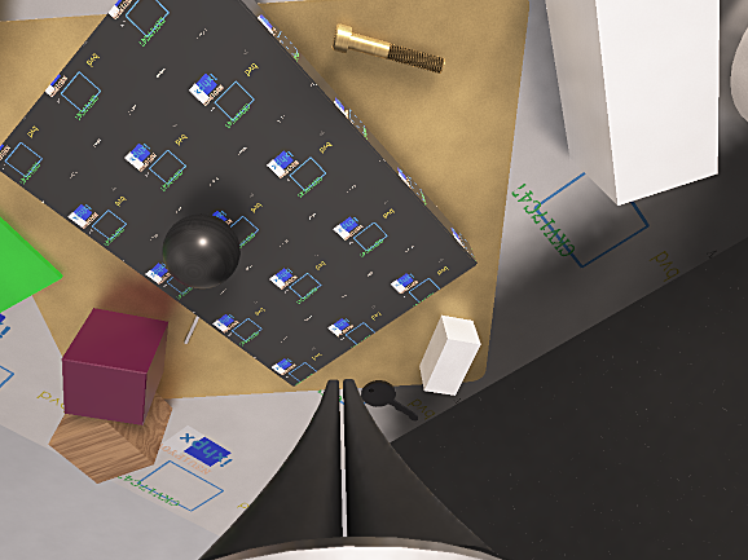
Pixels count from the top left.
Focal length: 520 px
> distance from fingertips to the ball in millimeters? Return JSON.
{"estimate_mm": 142}
> How far forward is the spot at (668, 18), measured from the fingertips along where the gripper points in millimeters? Return JSON.
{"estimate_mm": 121}
> Does the end effector need a leftward or rightward shift to align with the key? Return JSON.
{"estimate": "right"}
> How big is the gap between the gripper tips and the block located at (449, 355) in millimeters? Return JSON.
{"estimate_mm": 220}
> What's the approach distance from the fingertips to the block located at (637, 62) in millimeters? Return JSON.
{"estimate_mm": 121}
> Okay so which is closer to the fingers, the book or the driver bit? Return JSON.
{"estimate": "book"}
